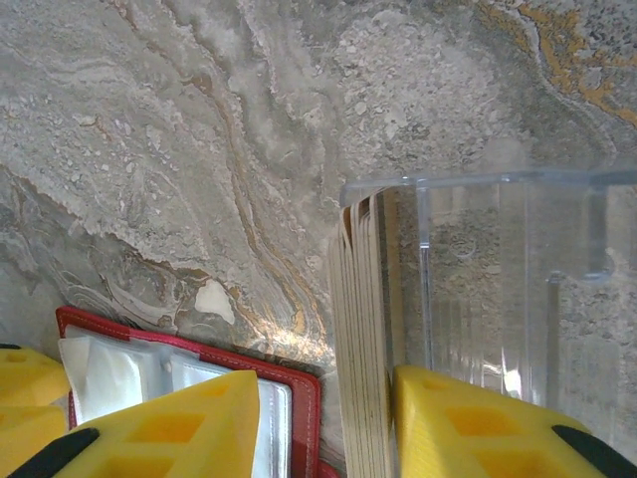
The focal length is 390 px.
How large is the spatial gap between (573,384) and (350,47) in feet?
0.424

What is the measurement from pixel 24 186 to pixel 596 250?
10.26 inches

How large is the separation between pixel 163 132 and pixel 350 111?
0.084 m

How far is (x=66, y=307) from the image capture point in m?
0.212

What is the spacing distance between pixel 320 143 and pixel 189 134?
5.9 centimetres

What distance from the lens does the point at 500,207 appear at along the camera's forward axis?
119 millimetres

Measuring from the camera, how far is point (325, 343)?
0.503 ft

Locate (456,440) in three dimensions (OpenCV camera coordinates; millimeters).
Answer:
(21, 31, 60)

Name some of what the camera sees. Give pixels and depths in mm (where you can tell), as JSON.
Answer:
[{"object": "cards", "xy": [363, 339], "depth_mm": 96}, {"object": "holder", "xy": [199, 347], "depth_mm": 176}, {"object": "clear acrylic box", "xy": [498, 249]}]

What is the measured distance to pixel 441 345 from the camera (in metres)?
0.135

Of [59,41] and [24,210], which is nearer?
[59,41]

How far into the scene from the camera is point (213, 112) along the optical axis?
0.501 ft

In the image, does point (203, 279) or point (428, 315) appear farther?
point (203, 279)

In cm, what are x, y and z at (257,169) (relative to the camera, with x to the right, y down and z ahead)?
(-2.4, -2.7, 15.0)

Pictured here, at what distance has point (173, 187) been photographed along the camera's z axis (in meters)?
0.168

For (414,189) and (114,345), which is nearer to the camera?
(414,189)

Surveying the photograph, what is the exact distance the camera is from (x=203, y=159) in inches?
6.26

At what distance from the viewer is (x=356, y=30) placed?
0.411ft
